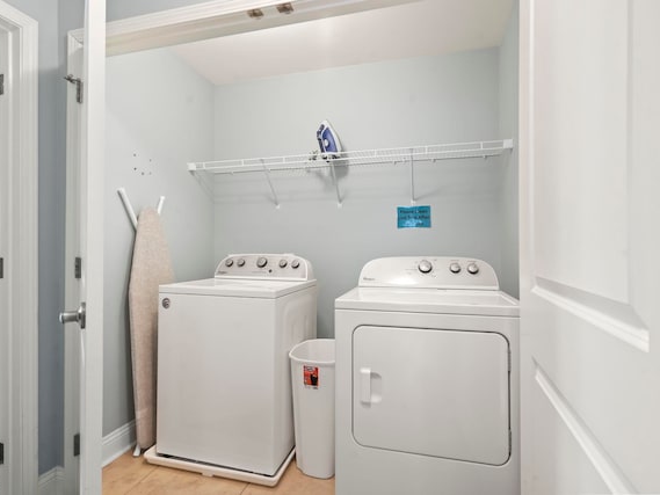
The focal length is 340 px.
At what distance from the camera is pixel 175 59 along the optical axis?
94.0 inches

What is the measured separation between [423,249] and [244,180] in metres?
1.52

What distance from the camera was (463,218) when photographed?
236cm

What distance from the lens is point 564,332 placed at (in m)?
0.56

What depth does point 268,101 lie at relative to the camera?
2716 millimetres

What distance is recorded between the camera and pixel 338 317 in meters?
1.49

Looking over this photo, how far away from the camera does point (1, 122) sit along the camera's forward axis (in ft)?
4.45

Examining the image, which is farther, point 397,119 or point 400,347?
point 397,119

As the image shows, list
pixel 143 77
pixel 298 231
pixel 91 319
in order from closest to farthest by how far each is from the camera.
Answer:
pixel 91 319 → pixel 143 77 → pixel 298 231

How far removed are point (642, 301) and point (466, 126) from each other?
2272mm

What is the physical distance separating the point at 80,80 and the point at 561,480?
196 centimetres

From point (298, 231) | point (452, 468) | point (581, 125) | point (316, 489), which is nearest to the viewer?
point (581, 125)

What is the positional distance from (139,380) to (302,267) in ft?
3.76

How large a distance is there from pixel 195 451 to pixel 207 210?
170cm

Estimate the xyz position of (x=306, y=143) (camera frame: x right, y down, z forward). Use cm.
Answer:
(-18, -81, 262)

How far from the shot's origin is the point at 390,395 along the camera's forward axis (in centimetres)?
140

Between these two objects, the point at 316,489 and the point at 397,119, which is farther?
the point at 397,119

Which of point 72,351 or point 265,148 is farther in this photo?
point 265,148

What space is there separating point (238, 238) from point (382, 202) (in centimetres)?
120

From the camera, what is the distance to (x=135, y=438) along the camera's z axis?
199 centimetres

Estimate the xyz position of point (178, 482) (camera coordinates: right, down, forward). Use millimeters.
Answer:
(-762, 1180, 1682)

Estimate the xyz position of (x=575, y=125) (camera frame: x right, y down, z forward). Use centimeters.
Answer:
(38, -19, 53)

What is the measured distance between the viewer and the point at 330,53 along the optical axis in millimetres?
2387
